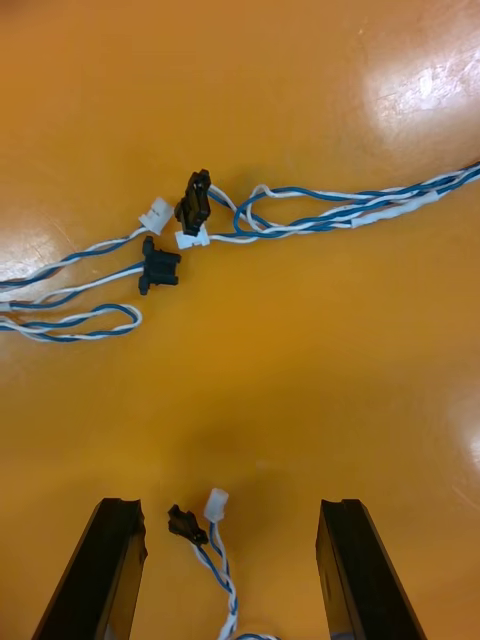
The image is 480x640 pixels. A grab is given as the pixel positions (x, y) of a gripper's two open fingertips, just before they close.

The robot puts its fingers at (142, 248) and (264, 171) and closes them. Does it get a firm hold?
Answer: Yes

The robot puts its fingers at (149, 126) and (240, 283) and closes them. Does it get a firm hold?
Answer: Yes

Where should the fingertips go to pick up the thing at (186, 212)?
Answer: [[135, 205], [255, 205]]

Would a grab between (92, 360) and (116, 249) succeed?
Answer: Yes

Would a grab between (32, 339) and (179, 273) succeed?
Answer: No

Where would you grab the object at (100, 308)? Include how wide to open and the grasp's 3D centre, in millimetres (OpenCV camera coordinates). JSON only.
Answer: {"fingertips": [[91, 382], [119, 224]], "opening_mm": 46, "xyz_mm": [-35, -4, 110]}

